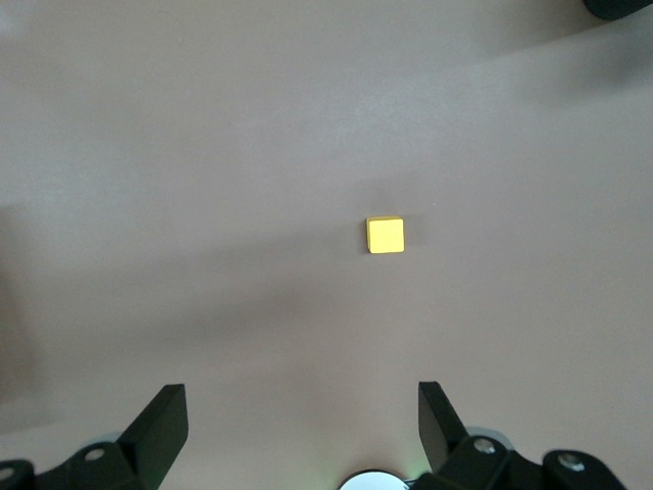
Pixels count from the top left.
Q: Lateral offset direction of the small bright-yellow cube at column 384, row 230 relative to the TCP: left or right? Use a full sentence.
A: To line up with the small bright-yellow cube at column 384, row 230, the gripper must shift right.
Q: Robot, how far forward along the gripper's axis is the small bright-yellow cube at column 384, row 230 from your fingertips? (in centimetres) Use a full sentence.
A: The axial distance from the jaws to the small bright-yellow cube at column 384, row 230 is 42.8 cm.
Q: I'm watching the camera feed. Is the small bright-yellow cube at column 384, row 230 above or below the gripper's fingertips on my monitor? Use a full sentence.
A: In the photo, the small bright-yellow cube at column 384, row 230 is above the gripper's fingertips.
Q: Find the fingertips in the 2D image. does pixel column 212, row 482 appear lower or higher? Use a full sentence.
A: Pixel column 212, row 482 is lower in the 2D image.
